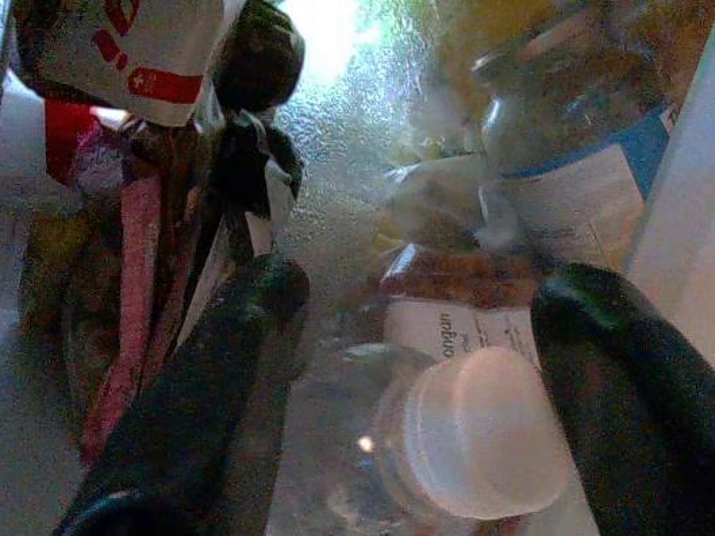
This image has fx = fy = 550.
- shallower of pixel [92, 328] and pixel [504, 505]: pixel [504, 505]
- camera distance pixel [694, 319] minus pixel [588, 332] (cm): 2.4
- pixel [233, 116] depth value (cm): 33.1
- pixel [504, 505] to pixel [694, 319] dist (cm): 5.1
